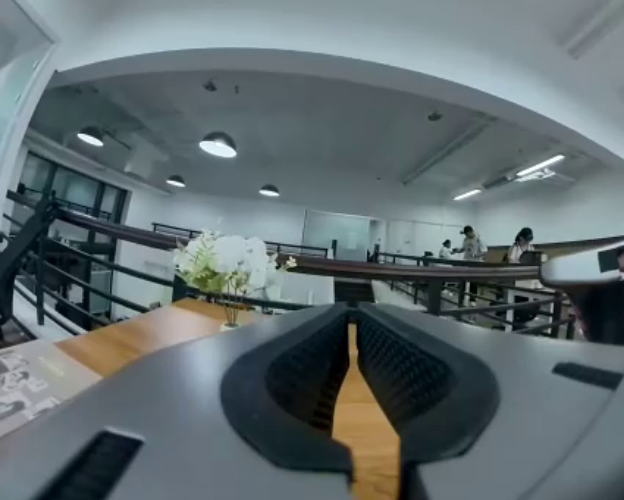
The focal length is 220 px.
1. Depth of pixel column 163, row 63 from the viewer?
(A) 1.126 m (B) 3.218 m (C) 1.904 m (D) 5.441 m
(A) 1.126 m
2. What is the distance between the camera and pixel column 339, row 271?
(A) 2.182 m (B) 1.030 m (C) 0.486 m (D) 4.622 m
(B) 1.030 m
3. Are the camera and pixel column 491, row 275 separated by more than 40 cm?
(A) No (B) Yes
(B) Yes
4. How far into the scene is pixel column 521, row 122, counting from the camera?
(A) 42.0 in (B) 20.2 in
(A) 42.0 in
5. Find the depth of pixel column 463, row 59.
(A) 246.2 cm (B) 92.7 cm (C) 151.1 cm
(B) 92.7 cm
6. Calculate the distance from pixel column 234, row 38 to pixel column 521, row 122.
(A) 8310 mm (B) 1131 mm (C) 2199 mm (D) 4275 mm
(C) 2199 mm
